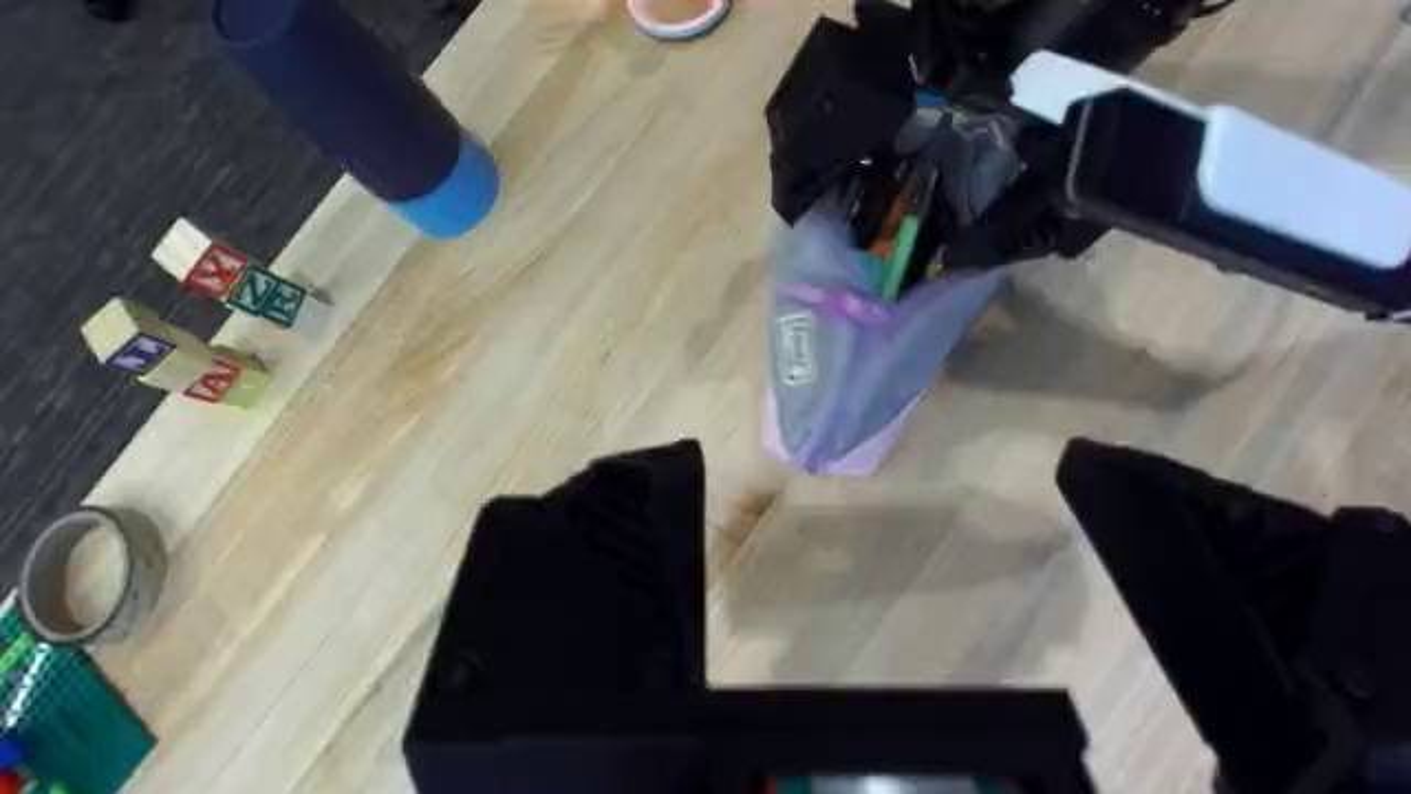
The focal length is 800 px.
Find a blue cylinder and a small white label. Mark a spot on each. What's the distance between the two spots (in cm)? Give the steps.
Blue cylinder: at (311, 56), depth ≈ 40.9 cm
Small white label: at (796, 323), depth ≈ 44.6 cm
Offset across the image ≈ 28.4 cm
Depth offset = 44.6 - 40.9 = 3.7 cm
Total distance = √(offset across the image² + depth offset²) = √(28.4² + 3.7²) = 28.6 cm
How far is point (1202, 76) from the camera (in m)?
0.491
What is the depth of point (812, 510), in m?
0.483
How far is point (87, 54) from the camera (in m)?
1.828
